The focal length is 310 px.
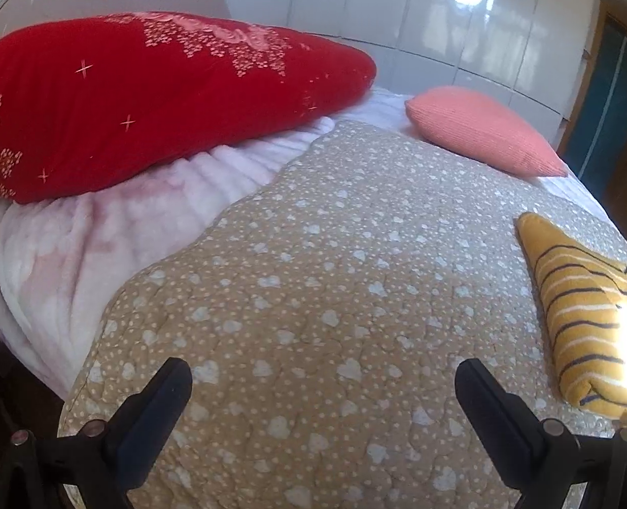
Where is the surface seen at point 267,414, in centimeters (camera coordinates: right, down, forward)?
(-3.0, 9.9, 17.5)

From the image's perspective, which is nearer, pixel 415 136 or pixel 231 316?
pixel 231 316

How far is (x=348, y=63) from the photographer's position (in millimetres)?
713

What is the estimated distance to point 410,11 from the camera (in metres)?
1.57

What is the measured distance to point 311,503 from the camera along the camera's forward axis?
0.15m

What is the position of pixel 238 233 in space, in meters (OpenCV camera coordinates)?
(-0.075, -0.021, 0.304)

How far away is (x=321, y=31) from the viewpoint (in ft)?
6.17

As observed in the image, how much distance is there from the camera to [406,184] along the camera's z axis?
0.48 meters

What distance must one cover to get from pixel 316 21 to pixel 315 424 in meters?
2.49

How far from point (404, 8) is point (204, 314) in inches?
90.71

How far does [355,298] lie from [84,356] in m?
0.23

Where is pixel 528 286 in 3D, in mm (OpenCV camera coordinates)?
(262, 36, 314)

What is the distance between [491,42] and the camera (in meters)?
1.48

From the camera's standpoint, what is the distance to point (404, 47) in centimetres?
174.9

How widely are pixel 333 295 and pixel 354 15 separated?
2.29 meters

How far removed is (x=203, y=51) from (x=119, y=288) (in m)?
0.33

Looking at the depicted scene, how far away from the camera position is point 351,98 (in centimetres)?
78.4

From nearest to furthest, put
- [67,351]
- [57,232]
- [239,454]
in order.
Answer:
[239,454] < [67,351] < [57,232]

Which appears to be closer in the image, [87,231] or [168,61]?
[87,231]

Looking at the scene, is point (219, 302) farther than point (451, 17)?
No

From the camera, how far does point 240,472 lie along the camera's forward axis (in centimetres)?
16.0

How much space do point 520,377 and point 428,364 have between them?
94 mm

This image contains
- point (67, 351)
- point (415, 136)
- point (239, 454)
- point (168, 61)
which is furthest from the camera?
point (415, 136)
